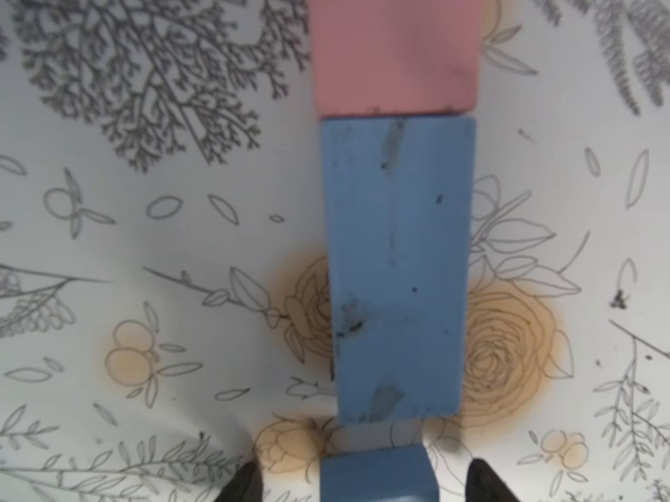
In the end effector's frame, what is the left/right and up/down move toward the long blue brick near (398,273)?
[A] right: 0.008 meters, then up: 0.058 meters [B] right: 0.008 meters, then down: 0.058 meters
A

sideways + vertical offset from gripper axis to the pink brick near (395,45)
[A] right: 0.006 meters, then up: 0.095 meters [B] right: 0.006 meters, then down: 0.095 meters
A

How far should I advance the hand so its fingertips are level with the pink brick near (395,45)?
0.006 meters

